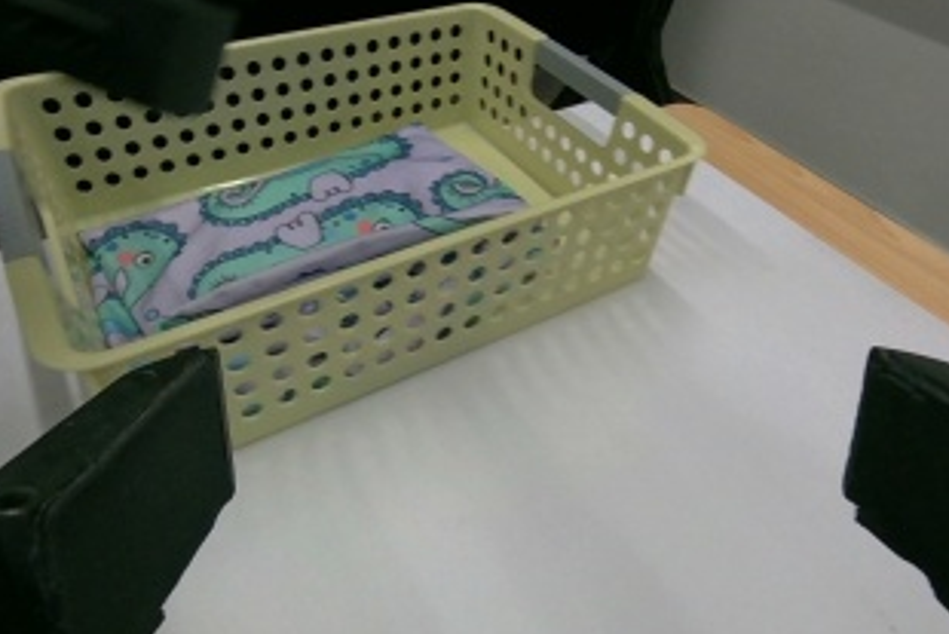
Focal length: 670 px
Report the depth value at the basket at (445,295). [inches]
Roughly 11.2 inches from the viewpoint.
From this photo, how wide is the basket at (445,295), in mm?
280 millimeters, roughly.
